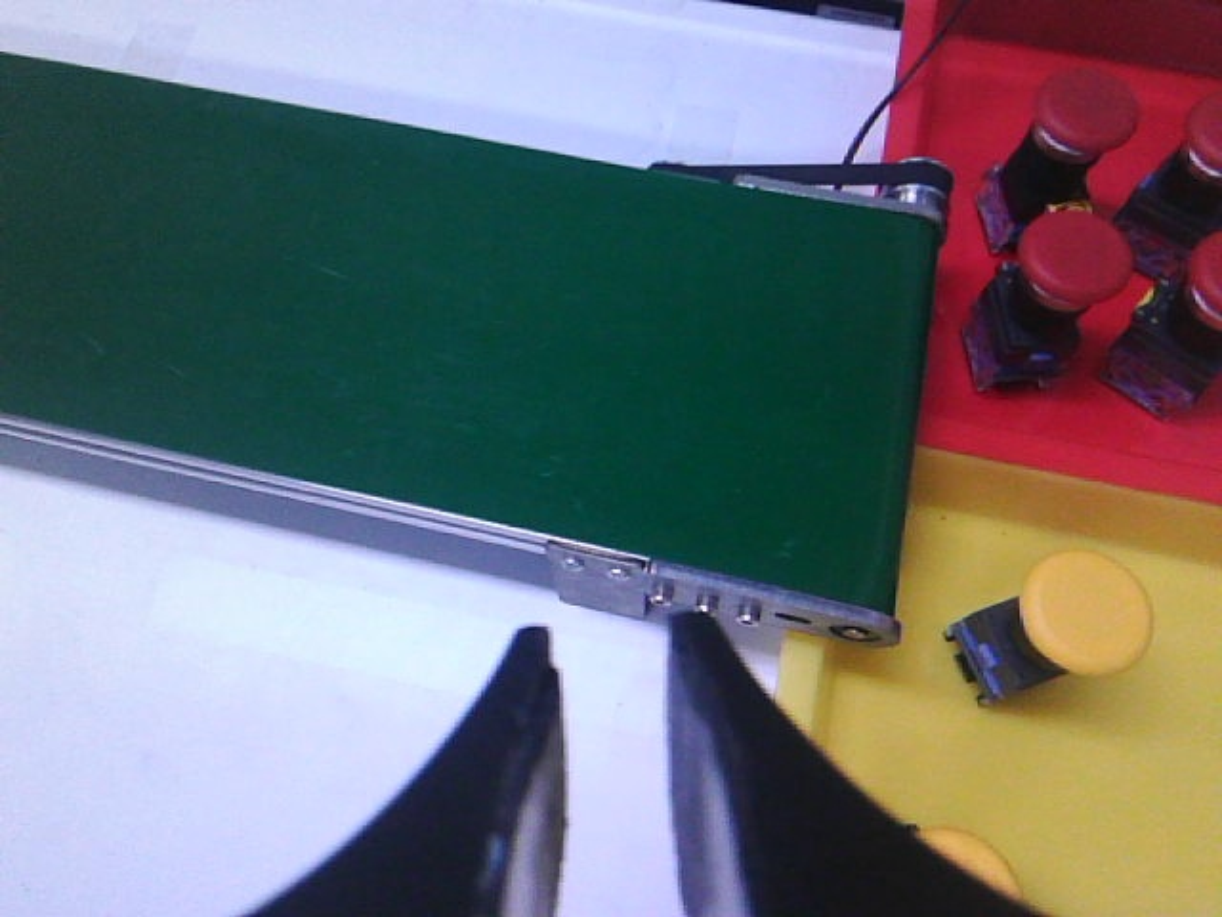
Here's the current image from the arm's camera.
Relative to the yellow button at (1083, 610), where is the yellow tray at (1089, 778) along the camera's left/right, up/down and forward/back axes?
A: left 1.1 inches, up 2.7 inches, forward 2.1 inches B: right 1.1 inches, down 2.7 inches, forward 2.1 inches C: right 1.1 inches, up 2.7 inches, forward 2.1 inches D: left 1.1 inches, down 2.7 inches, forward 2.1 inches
B
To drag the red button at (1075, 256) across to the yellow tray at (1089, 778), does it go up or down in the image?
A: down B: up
A
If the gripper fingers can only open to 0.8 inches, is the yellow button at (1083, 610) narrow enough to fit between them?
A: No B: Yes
A
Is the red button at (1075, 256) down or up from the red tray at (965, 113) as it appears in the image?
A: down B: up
A
